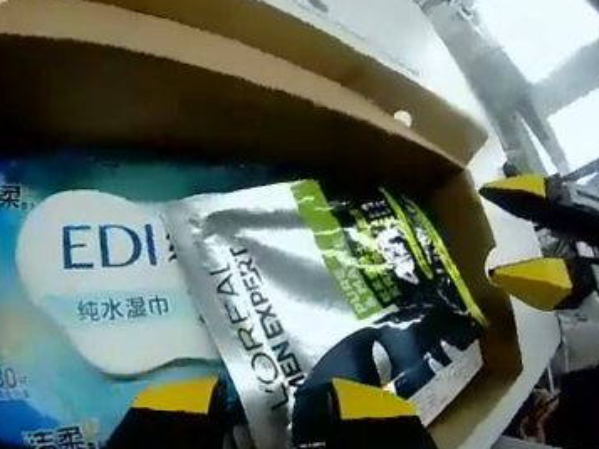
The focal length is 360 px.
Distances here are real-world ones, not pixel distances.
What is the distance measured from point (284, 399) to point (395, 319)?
6.9 centimetres

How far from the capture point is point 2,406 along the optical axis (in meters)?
0.068

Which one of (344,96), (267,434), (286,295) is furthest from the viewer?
(344,96)

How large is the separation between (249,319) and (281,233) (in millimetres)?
43

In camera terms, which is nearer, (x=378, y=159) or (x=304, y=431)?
(x=304, y=431)

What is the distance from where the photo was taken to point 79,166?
11.9cm

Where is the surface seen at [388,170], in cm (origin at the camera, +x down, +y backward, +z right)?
(-3.3, -20.9, 5.4)

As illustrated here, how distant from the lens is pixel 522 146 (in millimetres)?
1924

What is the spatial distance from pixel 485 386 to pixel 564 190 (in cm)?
14.5

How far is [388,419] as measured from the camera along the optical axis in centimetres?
8.2

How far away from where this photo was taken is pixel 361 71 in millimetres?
317

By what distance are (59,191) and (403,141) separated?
0.554 feet

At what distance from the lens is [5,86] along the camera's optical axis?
0.254ft

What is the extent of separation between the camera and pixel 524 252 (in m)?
0.610

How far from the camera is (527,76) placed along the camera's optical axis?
364.0cm

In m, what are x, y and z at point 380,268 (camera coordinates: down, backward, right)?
(0.022, -0.175, 0.041)

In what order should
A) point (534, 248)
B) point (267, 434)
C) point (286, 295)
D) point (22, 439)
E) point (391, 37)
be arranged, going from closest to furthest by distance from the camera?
point (22, 439), point (267, 434), point (286, 295), point (391, 37), point (534, 248)

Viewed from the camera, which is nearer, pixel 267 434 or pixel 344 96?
pixel 267 434

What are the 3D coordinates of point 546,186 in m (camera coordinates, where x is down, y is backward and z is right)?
(-0.025, -0.203, 0.173)

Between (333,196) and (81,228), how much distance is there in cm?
12.1

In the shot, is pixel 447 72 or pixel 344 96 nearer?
pixel 344 96

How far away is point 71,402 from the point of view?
0.285 feet

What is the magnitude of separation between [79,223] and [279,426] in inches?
4.07
